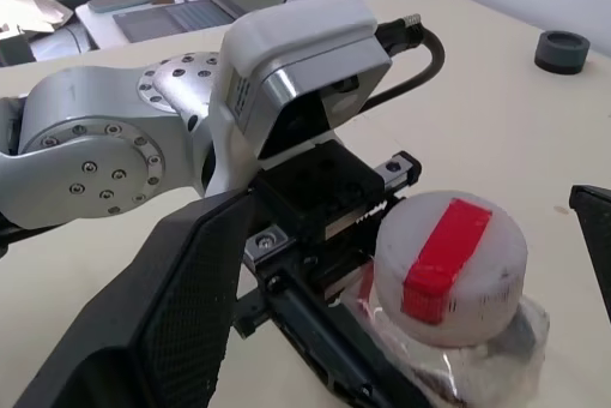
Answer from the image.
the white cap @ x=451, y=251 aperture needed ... 3.6 centimetres
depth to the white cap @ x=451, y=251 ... 11.2 centimetres
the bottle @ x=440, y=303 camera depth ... 10.9 centimetres
